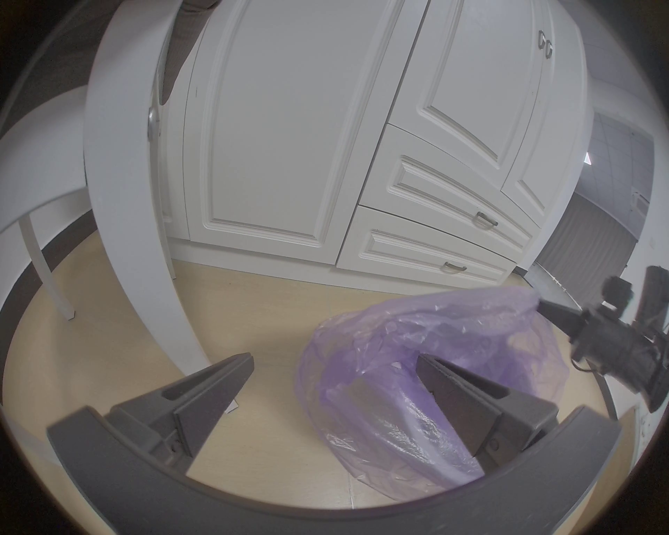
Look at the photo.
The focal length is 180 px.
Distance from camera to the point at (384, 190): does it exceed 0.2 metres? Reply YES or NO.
YES
